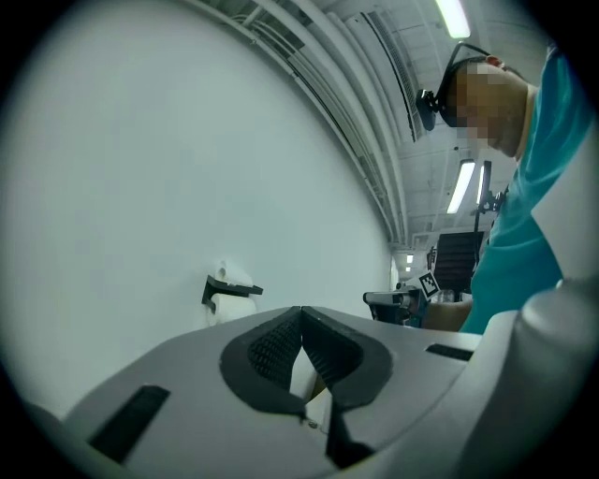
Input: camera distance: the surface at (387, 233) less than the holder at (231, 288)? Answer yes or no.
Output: No.
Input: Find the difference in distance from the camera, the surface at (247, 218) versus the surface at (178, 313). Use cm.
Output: 21.8
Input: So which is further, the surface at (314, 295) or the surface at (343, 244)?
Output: surface at (343, 244)
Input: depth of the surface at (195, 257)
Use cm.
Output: 37.5
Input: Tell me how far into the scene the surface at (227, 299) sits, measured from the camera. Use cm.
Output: 35.3
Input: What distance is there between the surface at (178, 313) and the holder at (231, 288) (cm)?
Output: 19.1
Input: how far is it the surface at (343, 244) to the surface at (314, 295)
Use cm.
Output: 56.1
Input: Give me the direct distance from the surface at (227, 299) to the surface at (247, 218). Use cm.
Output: 30.7
